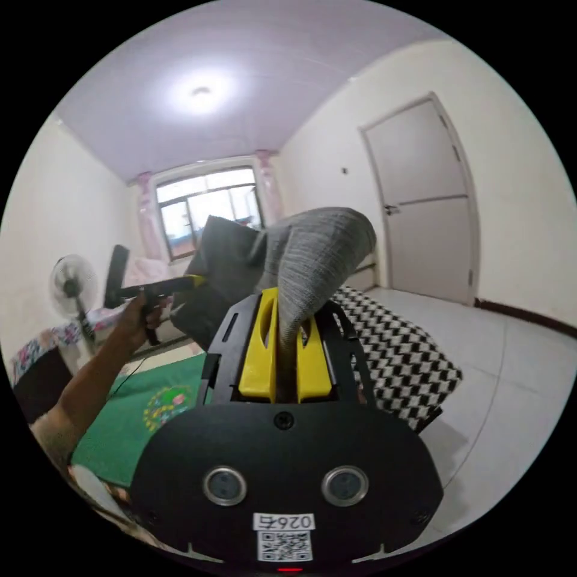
Where along the depth axis is the spot at pixel (270, 427), counting from the camera?
42 millimetres
Estimate the camera's range to the spot at pixel (294, 434).
41 millimetres
From this vantage point, how far off is the spot at pixel (339, 410)?
46 millimetres
Checking: how far is the spot at pixel (269, 412) from my camera right now?
46 millimetres
Find the real distance, not the image one, between the spot at pixel (297, 428) and the spot at pixel (294, 434).
2 millimetres
The spot at pixel (297, 428) is how far from the camera?
42 millimetres
Determine the distance from the spot at pixel (282, 436) to the spot at pixel (270, 427).
5 millimetres
Work out how far the spot at pixel (282, 436) is from the camera's viewpoint.
40 millimetres
